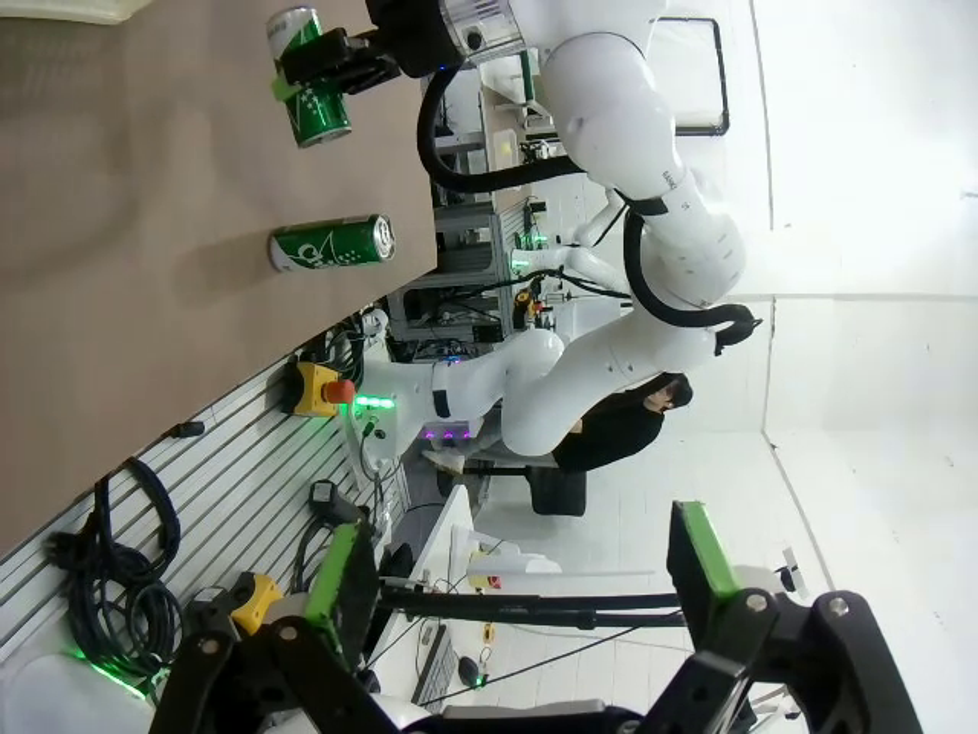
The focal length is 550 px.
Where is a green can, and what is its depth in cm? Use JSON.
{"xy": [361, 240], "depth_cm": 54.5}
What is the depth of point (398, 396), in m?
1.01
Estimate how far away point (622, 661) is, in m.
2.32
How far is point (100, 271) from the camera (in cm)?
34.1
